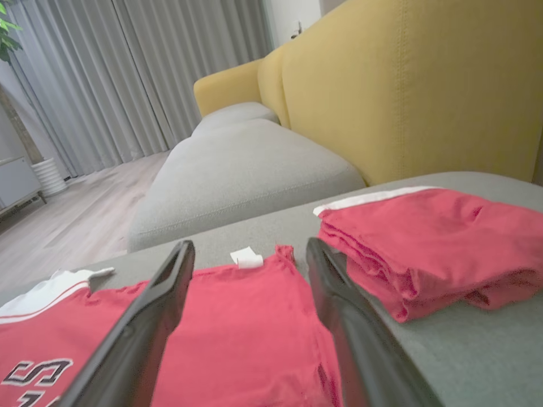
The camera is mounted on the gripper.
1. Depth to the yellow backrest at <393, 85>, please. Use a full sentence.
The estimated depth of the yellow backrest at <393, 85> from the camera is 0.51 m.
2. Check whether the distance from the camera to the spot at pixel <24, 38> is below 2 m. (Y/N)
N.
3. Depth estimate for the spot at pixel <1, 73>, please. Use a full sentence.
The estimated depth of the spot at pixel <1, 73> from the camera is 2.82 m.
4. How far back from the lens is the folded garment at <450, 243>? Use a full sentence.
From the lens, the folded garment at <450, 243> is about 0.21 m away.
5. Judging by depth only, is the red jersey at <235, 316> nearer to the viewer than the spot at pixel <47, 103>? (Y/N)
Y.
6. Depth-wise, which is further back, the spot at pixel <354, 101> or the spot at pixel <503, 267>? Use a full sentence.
Of the spot at pixel <354, 101> and the spot at pixel <503, 267>, the camera is farther from the spot at pixel <354, 101>.
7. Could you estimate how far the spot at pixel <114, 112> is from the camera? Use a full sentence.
The spot at pixel <114, 112> lies at roughly 3.31 m from the camera.
